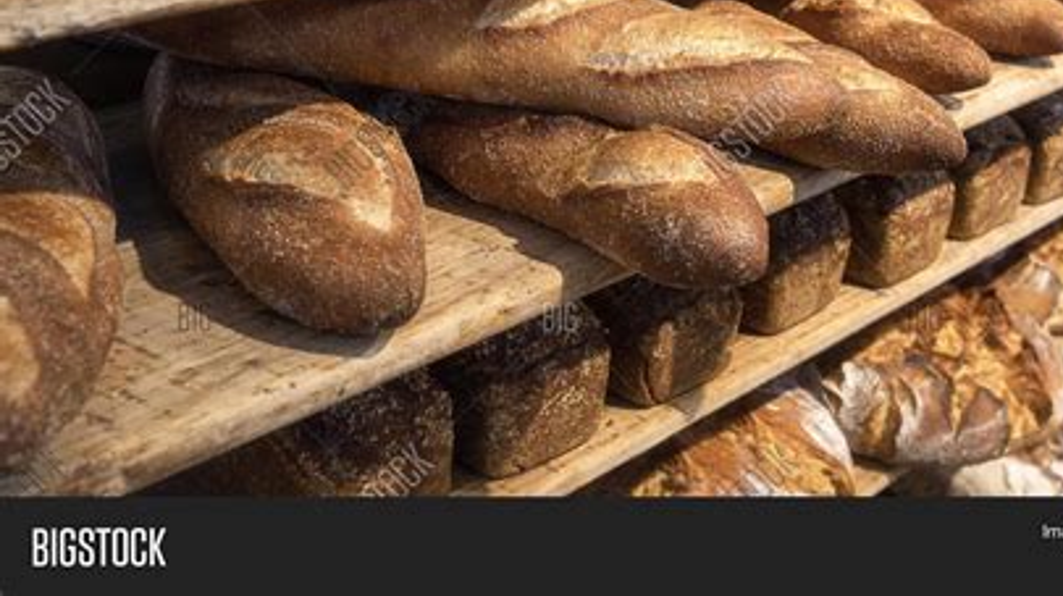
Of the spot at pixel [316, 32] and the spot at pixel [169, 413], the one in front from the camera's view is the spot at pixel [169, 413].
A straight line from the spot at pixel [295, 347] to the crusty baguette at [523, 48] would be 7.4 inches long.
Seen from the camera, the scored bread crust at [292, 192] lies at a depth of 34.0 inches.
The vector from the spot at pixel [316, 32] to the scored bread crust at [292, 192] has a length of 4.2 inches.
